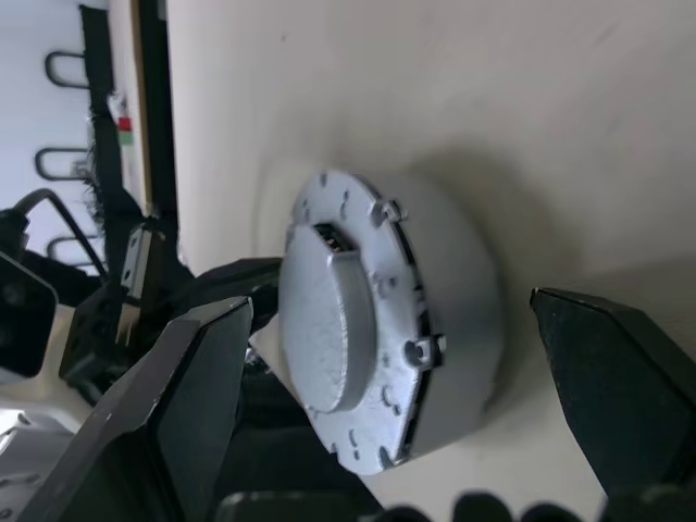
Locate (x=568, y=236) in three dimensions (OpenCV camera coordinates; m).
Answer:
(0.053, -0.005, 0.101)

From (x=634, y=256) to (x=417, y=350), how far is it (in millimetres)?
51

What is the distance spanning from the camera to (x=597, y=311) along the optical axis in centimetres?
7.8

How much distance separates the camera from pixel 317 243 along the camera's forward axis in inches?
4.84

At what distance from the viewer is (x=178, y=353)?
69 mm

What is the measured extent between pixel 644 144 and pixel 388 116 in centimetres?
8.9

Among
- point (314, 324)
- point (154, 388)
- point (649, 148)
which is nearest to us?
point (154, 388)

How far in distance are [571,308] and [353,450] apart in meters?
0.08

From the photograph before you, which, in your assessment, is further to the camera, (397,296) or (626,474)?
(397,296)

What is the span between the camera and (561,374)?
89 mm

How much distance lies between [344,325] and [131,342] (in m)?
0.11

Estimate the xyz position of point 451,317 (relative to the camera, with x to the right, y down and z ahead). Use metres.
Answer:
(0.026, 0.013, 0.102)

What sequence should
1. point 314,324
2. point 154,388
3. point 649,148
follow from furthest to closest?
point 314,324, point 649,148, point 154,388

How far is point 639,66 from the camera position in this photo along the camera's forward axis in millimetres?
86

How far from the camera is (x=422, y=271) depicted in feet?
0.34

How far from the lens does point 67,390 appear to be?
17.8cm

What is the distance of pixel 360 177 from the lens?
0.12m

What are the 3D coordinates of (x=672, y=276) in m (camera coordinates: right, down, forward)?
(0.068, 0.004, 0.088)

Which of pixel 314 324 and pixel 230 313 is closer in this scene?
pixel 230 313

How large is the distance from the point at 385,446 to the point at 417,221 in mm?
59

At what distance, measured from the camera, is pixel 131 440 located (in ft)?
0.18

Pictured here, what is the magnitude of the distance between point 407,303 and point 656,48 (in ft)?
0.23

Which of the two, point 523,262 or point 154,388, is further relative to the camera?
point 523,262
